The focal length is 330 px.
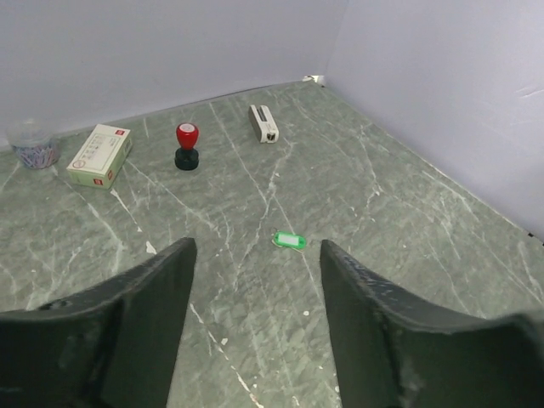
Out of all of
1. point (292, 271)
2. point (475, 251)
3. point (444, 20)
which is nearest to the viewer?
point (292, 271)

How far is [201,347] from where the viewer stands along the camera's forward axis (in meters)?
0.382

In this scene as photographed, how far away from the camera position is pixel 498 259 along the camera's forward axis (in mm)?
575

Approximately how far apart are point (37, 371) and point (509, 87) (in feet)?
2.599

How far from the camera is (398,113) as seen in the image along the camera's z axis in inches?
32.05

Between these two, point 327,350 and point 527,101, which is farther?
point 527,101

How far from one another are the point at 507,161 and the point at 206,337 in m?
0.670

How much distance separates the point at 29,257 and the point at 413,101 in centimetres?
79.4

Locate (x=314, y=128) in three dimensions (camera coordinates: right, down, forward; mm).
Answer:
(95, -172, 739)

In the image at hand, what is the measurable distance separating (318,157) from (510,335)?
2.118 ft

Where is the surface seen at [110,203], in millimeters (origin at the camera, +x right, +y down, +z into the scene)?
(-240, -4, 493)

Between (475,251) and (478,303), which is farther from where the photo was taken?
(475,251)

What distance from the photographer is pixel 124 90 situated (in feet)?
2.038

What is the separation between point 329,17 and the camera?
0.809 metres

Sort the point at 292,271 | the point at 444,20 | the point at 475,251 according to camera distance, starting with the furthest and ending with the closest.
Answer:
the point at 444,20 → the point at 475,251 → the point at 292,271

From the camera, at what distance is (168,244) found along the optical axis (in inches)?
18.35

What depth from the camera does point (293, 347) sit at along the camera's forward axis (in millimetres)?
403

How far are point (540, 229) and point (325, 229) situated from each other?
0.476 metres

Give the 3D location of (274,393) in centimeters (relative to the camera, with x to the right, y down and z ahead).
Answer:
(0.3, 20.7, 36.4)

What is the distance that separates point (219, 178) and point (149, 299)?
1.602ft

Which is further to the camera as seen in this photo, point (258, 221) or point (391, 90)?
point (391, 90)

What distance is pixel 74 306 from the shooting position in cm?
7.1

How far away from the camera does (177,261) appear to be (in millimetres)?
121
